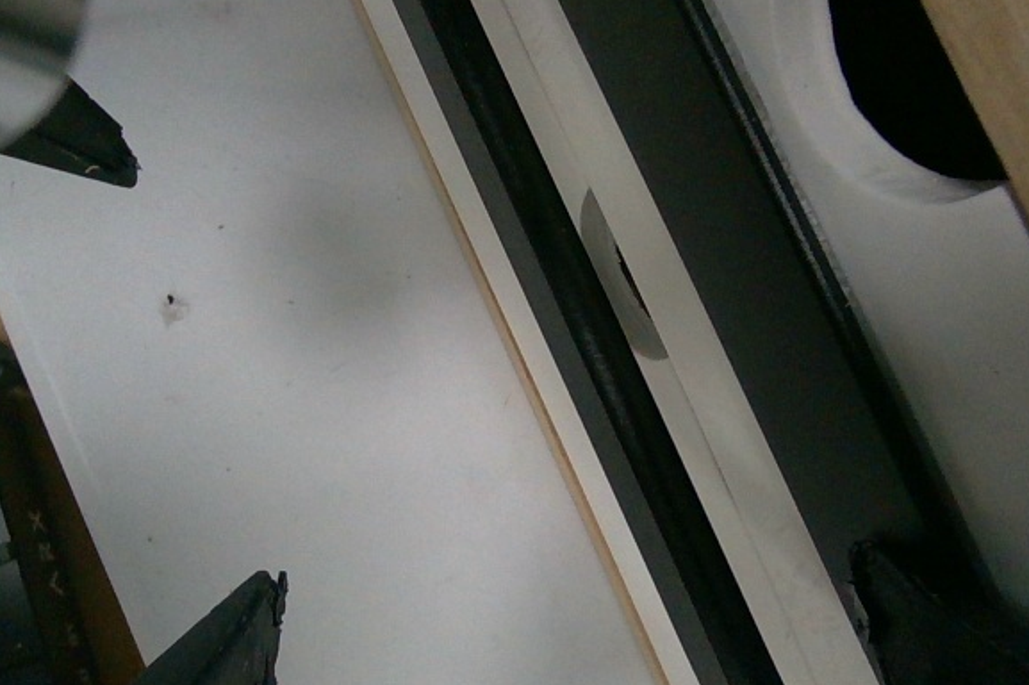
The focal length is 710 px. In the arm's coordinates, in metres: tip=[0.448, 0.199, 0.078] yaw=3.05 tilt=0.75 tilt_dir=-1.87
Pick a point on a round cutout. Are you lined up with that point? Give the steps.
Round cutout: at (912, 86)
Going straight down, the gripper lands at: (418, 566)
Error right in the picture: about 0.031 m
Error up in the picture: about 0.054 m
Picture right, in the arm's axes = (cos(yaw), sin(yaw)) = (cos(3.05), sin(3.05)) = (-0.996, 0.091)
Picture up, in the arm's axes = (-sin(yaw), cos(yaw)) = (-0.091, -0.996)
Move = error right * picture right + error up * picture up = 0.031 * (-0.996, 0.091) + 0.054 * (-0.091, -0.996) = (-0.036, -0.051) m
Goal = tip + move = (0.448, 0.199) + (-0.036, -0.051) = (0.412, 0.148) m
Length of the move = sqrt((-0.036)^2 + (-0.051)^2) = 0.062 m
Lined up (within 0.02 m)? 0.062 >= 0.02, so no
